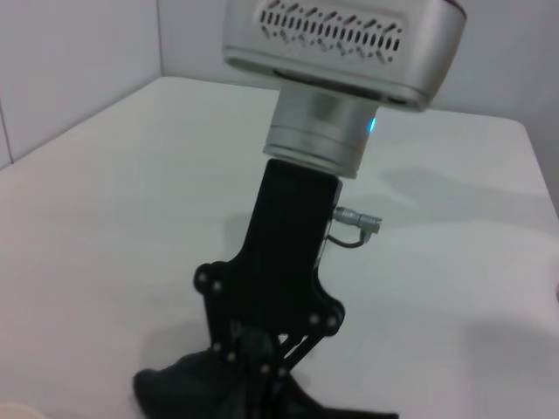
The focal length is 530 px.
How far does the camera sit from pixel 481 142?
2.410 feet

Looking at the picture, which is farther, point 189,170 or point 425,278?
point 189,170

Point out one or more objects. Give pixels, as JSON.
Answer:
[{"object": "rag", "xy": [188, 391]}]

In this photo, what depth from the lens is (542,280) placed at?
468mm

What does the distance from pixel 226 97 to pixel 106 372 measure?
56.8 centimetres

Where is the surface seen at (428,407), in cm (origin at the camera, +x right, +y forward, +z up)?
(9.9, 34.4, -12.5)

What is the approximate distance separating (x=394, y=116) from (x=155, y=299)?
521mm

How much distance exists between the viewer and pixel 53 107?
0.656 metres

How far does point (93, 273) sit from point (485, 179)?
0.453 m

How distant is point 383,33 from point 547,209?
1.426 ft

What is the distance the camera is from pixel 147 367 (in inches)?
14.15

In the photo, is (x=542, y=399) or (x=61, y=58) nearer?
(x=542, y=399)

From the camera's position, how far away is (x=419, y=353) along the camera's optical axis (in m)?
0.384

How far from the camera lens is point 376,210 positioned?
0.559 m

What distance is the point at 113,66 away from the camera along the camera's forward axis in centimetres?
76.5

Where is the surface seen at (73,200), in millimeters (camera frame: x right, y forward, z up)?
(-203, 544, 12)

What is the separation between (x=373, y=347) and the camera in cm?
38.7

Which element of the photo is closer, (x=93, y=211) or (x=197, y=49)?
(x=93, y=211)
